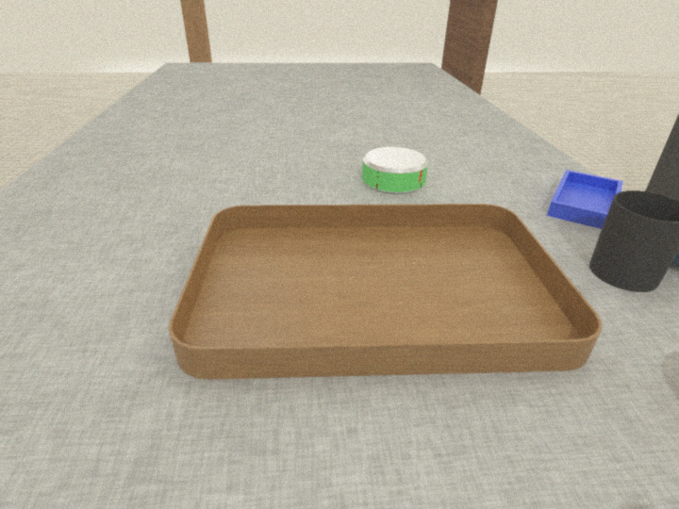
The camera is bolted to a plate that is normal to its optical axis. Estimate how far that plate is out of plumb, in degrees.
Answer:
33
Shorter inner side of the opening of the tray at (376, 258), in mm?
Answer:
206
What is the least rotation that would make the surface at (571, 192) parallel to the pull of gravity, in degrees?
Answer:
90
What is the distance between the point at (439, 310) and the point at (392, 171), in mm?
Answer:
230
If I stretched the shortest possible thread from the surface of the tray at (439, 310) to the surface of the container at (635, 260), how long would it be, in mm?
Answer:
55
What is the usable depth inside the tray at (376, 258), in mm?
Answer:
27
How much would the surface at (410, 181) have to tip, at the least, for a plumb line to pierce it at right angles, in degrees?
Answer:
90
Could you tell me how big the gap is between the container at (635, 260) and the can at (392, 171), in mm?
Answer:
214
